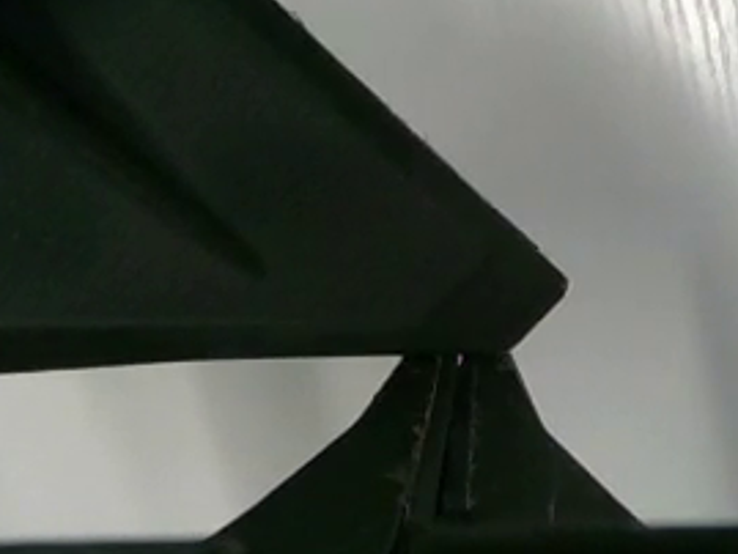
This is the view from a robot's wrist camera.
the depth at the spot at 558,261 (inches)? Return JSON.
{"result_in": 12.1}

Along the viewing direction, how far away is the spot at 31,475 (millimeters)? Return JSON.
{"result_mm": 401}

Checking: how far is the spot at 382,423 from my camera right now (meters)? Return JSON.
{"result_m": 0.111}

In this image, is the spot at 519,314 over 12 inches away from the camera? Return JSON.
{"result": false}

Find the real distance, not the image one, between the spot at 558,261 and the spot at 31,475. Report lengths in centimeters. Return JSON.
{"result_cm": 21.0}

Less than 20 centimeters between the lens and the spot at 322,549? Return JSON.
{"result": true}

